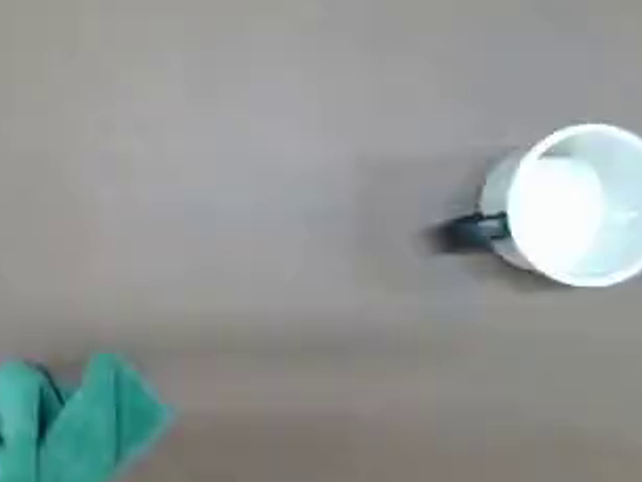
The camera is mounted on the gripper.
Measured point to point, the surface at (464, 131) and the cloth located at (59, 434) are three hundred forty-three millimetres apart.
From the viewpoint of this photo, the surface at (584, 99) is five hundred eighty-three millimetres away.
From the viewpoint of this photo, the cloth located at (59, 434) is five hundred twenty-three millimetres away.
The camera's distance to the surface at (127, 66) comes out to five hundred fifty-six millimetres.
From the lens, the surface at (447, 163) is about five hundred seventy-seven millimetres away.
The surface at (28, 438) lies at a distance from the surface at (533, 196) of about three hundred seventy-two millimetres.
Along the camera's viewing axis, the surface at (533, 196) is five hundred sixty-three millimetres out.
